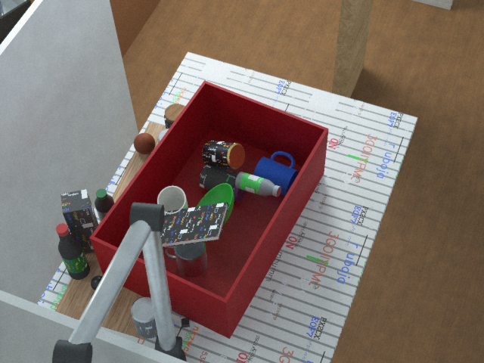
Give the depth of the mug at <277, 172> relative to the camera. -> 230 centimetres.
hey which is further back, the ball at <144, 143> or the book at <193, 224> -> The ball.
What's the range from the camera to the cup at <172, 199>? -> 220 centimetres.
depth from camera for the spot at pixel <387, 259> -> 315 centimetres.
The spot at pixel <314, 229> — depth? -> 229 centimetres.
